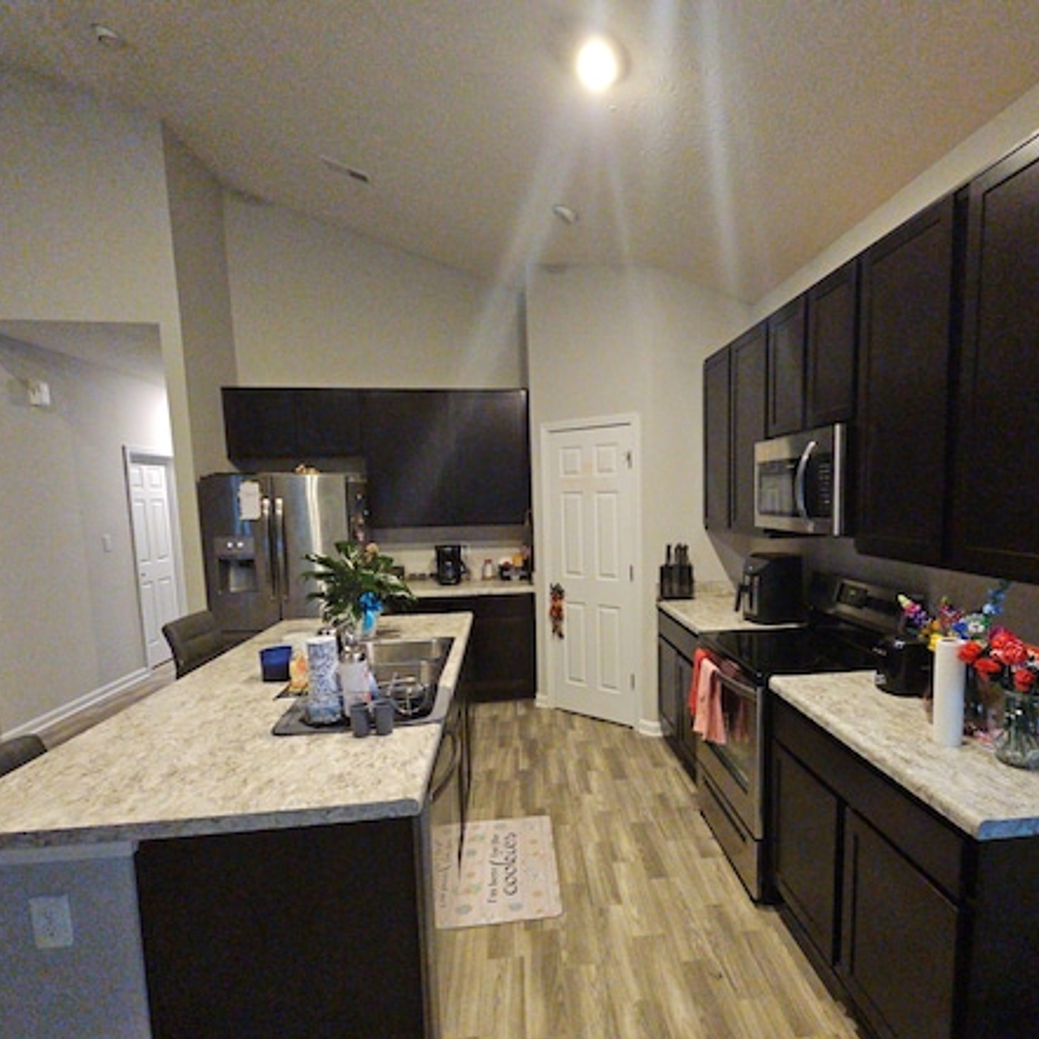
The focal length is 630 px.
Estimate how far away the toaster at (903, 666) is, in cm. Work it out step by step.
Edges: (903, 635), (903, 697)
True size ≈ 18.8 cm
Size in pixels = 697 − 635 = 62 px
Distance from the camera = focal length × true size ÷ size in pixels = 630 × 18.8 ÷ 62 = 191.0 cm
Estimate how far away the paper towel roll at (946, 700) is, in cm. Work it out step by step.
Edges: (951, 638), (946, 747)
True size ≈ 27.3 cm
Size in pixels = √((951 − 946)² + (747 − 638)²) = 109 px
Distance from the camera = focal length × true size ÷ size in pixels = 630 × 27.3 ÷ 109 = 157.8 cm
